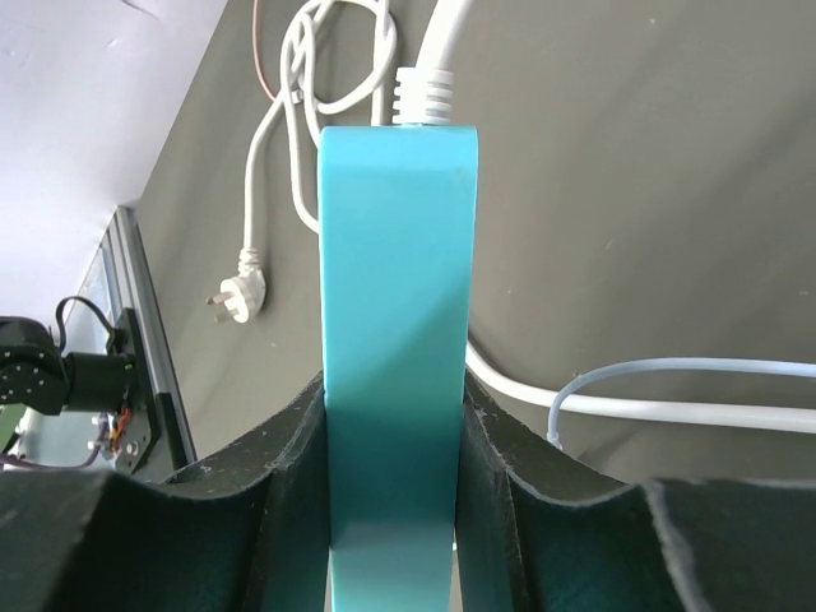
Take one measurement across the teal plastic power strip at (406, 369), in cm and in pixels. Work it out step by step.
Actual span: about 2.9 cm
Edge pixels: (324, 369), (463, 369)
Apparent span = 463 - 324 = 139 px
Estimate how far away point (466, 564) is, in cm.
10.4
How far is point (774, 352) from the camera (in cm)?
16.6
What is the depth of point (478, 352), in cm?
24.9
